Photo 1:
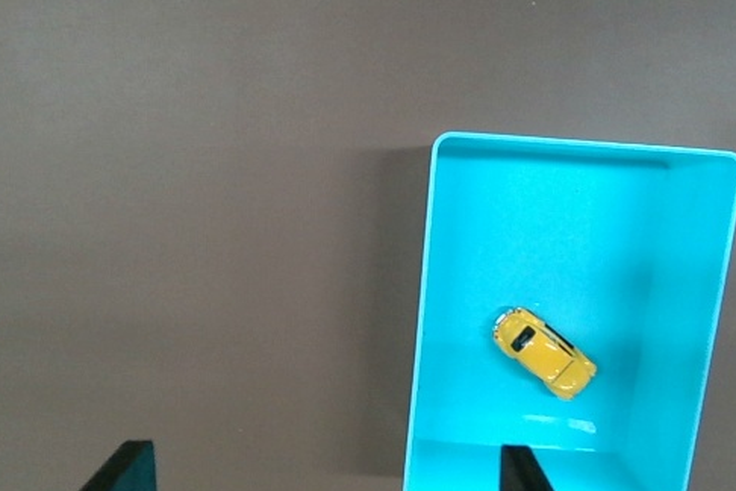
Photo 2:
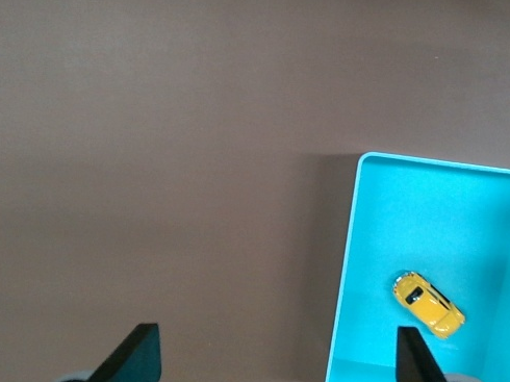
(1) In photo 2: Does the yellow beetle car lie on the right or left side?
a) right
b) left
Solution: a
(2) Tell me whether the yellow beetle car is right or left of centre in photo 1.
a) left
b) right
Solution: b
